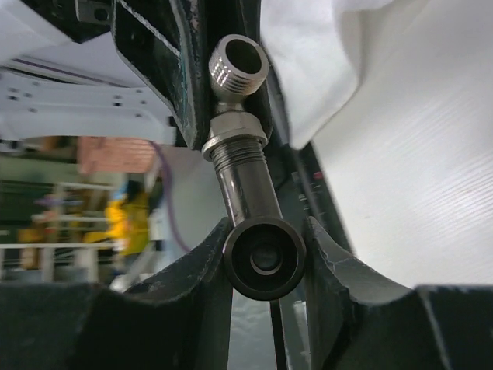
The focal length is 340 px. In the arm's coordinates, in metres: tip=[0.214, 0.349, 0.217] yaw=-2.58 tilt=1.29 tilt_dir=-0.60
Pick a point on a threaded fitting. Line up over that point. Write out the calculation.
Threaded fitting: pixel (238, 66)
Spot straight below the gripper: (478, 234)
Offset right in the image ~ 0.030 m (measured in the arm's xy plane; from this camera angle, the point appears left of the landing spot)
Offset up in the image ~ 0.050 m
Image right, in the arm's axes = (cos(yaw), sin(yaw)) = (cos(-2.58), sin(-2.58)) = (-0.846, -0.533)
Image up, in the arm's axes = (-sin(yaw), cos(yaw)) = (0.533, -0.846)
Move = offset right * image right + offset up * image up = 0.030 * (-0.846, -0.533) + 0.050 * (0.533, -0.846) = (0.001, -0.058) m
Goal = tip + move = (0.214, 0.349) + (0.001, -0.058) = (0.215, 0.291) m
Distance to move = sqrt(0.001**2 + (-0.058)**2) = 0.058 m
Lined up before moving (within 0.02 m)? 0.058 >= 0.02, so no
